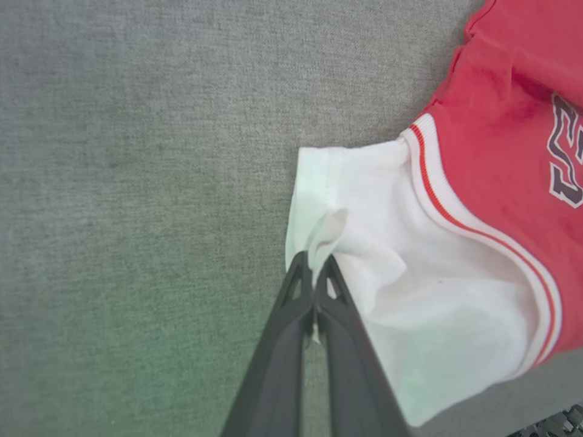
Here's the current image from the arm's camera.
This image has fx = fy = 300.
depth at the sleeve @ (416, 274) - 0.128 m
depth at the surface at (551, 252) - 0.142 m
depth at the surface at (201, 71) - 0.114 m
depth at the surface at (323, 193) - 0.118 m
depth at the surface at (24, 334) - 0.104 m
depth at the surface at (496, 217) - 0.140 m
